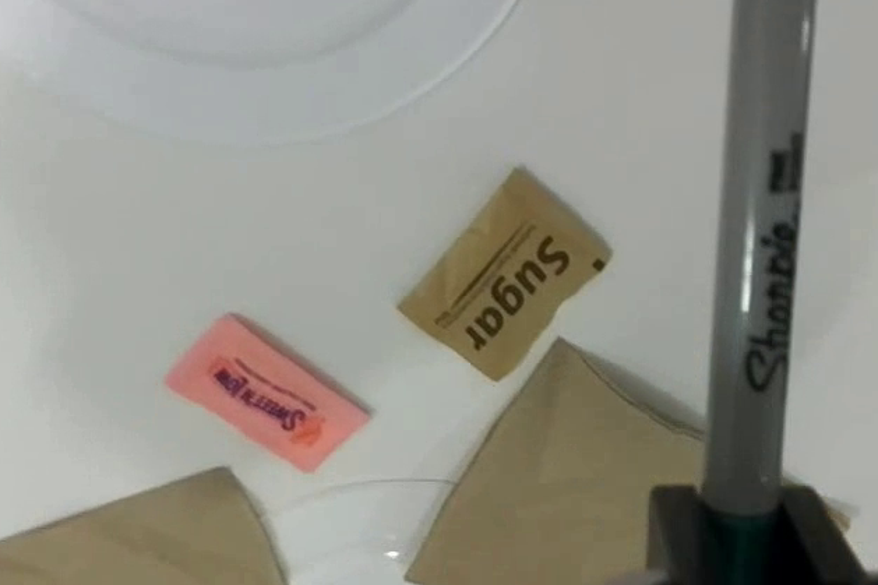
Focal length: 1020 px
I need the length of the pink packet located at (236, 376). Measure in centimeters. 6.1 cm
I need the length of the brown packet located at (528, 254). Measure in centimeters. 6.3 cm
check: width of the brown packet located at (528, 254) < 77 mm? yes
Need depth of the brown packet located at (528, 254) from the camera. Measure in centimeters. 34.7 cm
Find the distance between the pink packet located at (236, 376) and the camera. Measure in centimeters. 35.1 cm
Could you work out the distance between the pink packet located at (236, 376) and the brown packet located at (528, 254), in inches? 4.3 in
